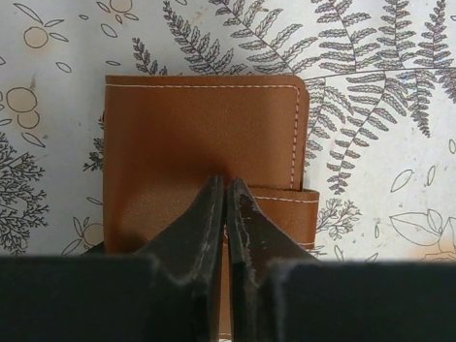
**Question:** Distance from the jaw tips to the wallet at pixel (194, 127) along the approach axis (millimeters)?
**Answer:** ~17 mm

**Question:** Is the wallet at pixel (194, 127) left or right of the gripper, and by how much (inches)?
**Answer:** 0.4 in left

